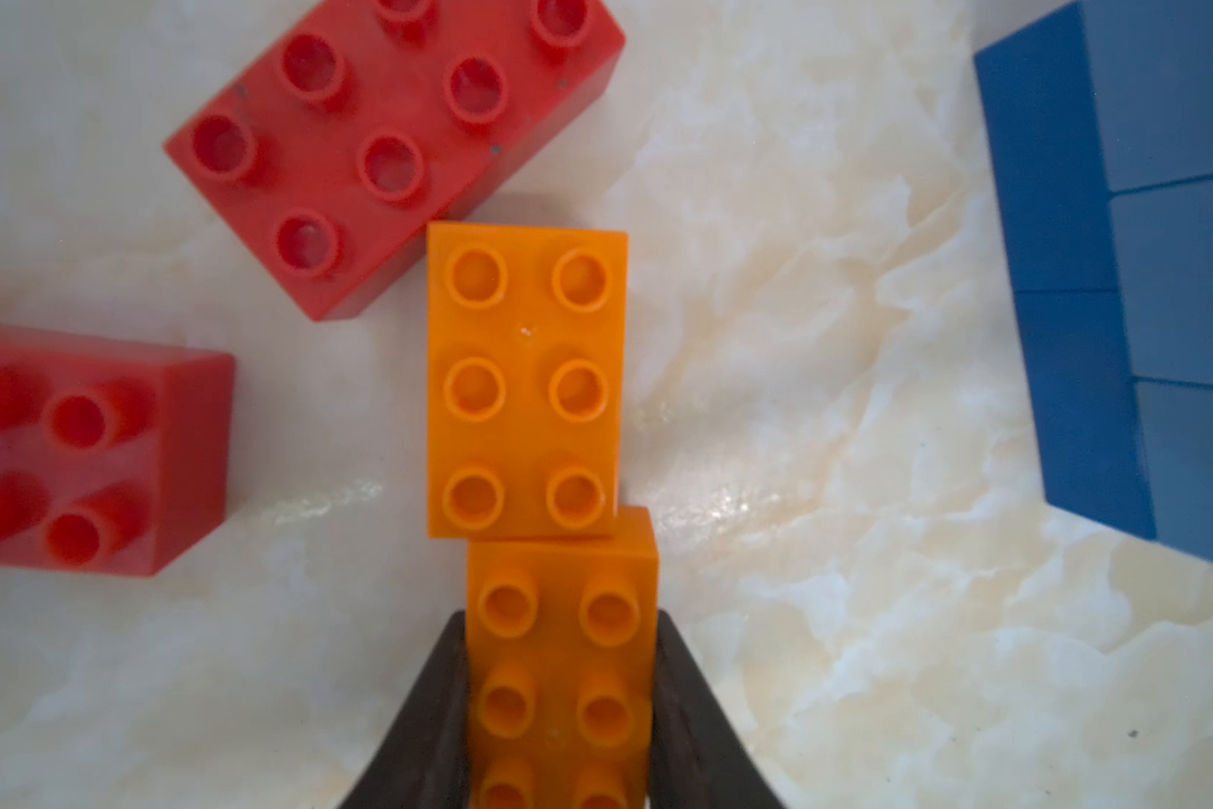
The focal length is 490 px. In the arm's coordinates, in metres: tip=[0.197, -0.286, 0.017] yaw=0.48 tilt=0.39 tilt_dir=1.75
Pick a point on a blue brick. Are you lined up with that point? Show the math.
Blue brick: pixel (1071, 323)
Spot straight below the gripper: (562, 640)
Error right in the image ≈ 0.101 m
Error up in the image ≈ 0.057 m
Image right, in the arm's axes = (cos(yaw), sin(yaw)) = (cos(0.48), sin(0.48)) = (0.887, 0.462)
Image up, in the arm's axes = (-sin(yaw), cos(yaw)) = (-0.462, 0.887)
Move = error right · image right + error up · image up = 0.101 · (0.887, 0.462) + 0.057 · (-0.462, 0.887) = (0.063, 0.097) m
Goal = tip + move = (0.197, -0.286) + (0.063, 0.097) = (0.260, -0.189) m
Length of the move = √(0.063² + 0.097²) = 0.116 m
Lined up (within 0.02 m)? 0.116 ≥ 0.02, so no
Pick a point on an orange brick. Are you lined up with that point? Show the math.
Orange brick: pixel (526, 289)
Spot straight below the gripper: (562, 640)
Error right in the image ≈ -0.007 m
Error up in the image ≈ 0.062 m
Image right, in the arm's axes = (cos(yaw), sin(yaw)) = (cos(0.48), sin(0.48)) = (0.887, 0.462)
Image up, in the arm's axes = (-sin(yaw), cos(yaw)) = (-0.462, 0.887)
Move = error right · image right + error up · image up = -0.007 · (0.887, 0.462) + 0.062 · (-0.462, 0.887) = (-0.035, 0.052) m
Goal = tip + move = (0.197, -0.286) + (-0.035, 0.052) = (0.162, -0.234) m
Length of the move = √((-0.035)² + 0.052²) = 0.063 m
Lined up (within 0.02 m)? 0.063 ≥ 0.02, so no
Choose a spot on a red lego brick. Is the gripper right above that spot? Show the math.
Red lego brick: pixel (50, 444)
Spot straight below the gripper: (562, 640)
Error right in the image ≈ -0.078 m
Error up in the image ≈ 0.042 m
Image right, in the arm's axes = (cos(yaw), sin(yaw)) = (cos(0.48), sin(0.48)) = (0.887, 0.462)
Image up, in the arm's axes = (-sin(yaw), cos(yaw)) = (-0.462, 0.887)
Move = error right · image right + error up · image up = -0.078 · (0.887, 0.462) + 0.042 · (-0.462, 0.887) = (-0.089, 0.001) m
Goal = tip + move = (0.197, -0.286) + (-0.089, 0.001) = (0.108, -0.285) m
Length of the move = √((-0.089)² + 0.001²) = 0.089 m
Lined up (within 0.02 m)? 0.089 ≥ 0.02, so no
